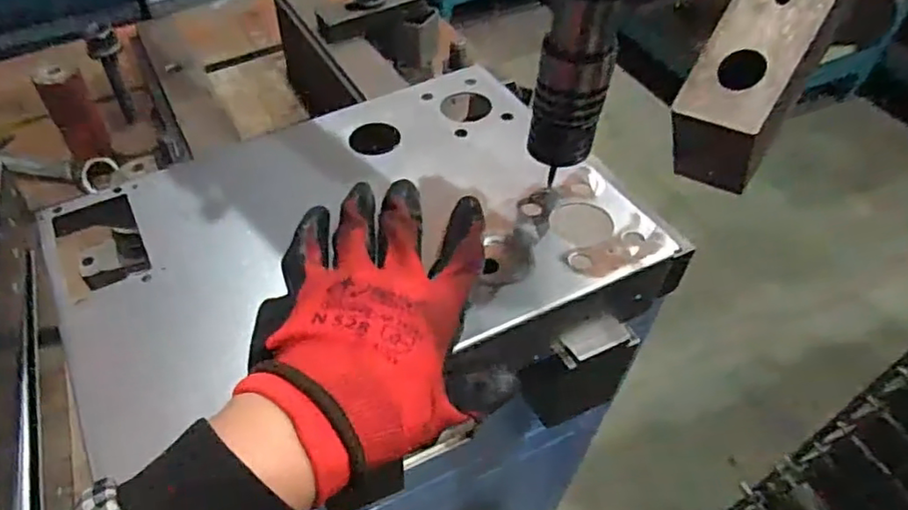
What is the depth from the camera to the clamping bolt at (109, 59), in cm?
49.3
